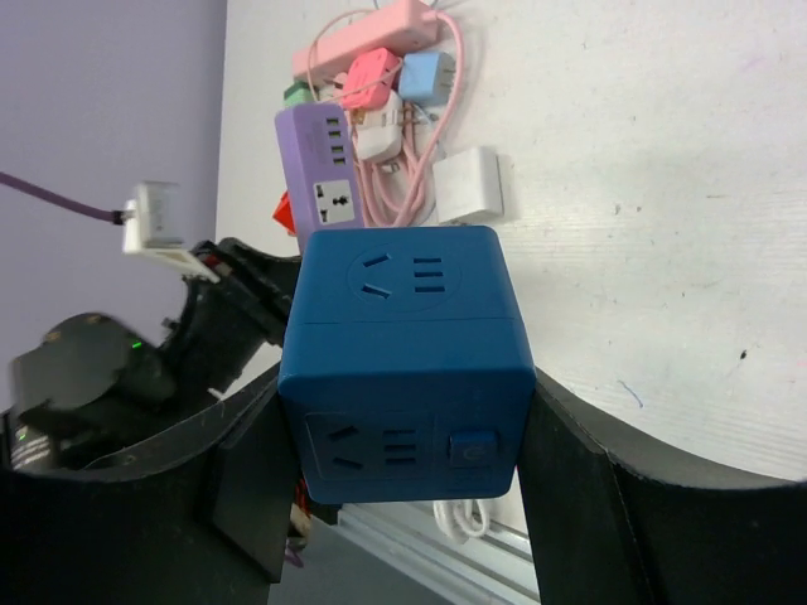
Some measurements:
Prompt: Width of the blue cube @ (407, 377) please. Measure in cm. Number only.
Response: 5.6

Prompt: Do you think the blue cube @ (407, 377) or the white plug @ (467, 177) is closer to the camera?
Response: blue cube

